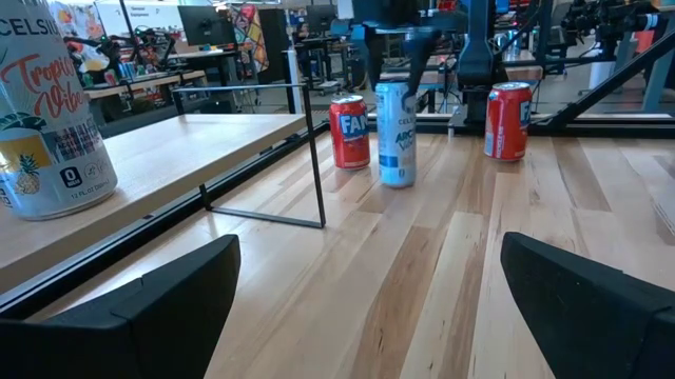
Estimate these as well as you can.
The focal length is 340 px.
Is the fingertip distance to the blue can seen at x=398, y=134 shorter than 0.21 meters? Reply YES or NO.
NO
